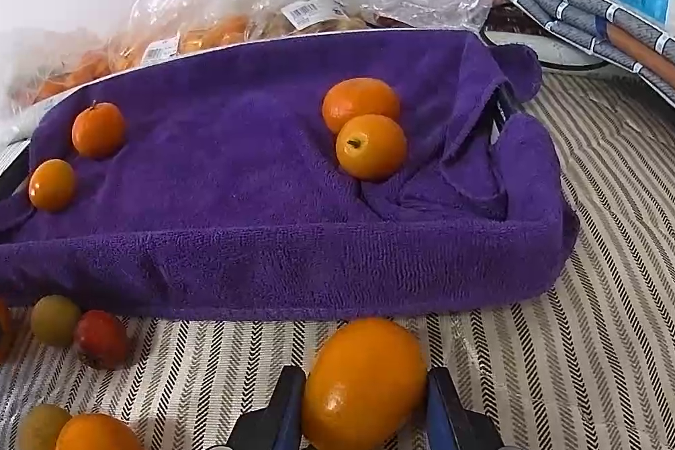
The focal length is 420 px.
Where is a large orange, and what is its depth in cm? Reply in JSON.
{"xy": [369, 375], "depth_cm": 10.3}
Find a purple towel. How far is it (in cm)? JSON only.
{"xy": [227, 208], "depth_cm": 18.7}
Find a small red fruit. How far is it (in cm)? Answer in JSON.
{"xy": [100, 338], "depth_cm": 13.0}
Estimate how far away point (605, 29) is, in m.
0.213
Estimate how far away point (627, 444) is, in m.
0.104
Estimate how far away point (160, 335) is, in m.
0.150
